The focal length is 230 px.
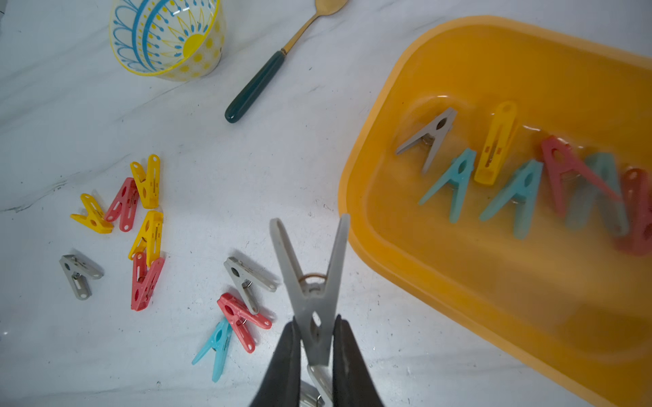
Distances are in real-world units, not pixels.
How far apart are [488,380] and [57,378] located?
44.3 cm

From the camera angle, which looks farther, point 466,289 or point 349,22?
point 349,22

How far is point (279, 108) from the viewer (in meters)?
0.240

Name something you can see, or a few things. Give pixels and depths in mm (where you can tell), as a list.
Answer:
- yellow box (493,53): 153 mm
- grey peg (312,282)

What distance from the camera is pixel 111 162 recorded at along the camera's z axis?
277 mm

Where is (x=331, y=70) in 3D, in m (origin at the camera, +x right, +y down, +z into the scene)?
(0.012, -0.127, 0.232)

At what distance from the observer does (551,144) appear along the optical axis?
17.4 cm

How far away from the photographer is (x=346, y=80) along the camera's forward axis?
0.228 meters

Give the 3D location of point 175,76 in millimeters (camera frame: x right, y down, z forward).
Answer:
(-140, -116, 223)

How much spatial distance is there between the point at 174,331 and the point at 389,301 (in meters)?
0.219

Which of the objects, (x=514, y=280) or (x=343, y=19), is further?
(x=343, y=19)

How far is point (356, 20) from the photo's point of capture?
0.763ft

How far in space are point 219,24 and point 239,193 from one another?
0.496ft

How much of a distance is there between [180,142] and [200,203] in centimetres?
7.2

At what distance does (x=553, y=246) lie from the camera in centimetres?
17.6

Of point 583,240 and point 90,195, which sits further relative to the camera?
point 90,195

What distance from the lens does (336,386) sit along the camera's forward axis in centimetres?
7.4

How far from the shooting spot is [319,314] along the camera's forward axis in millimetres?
94
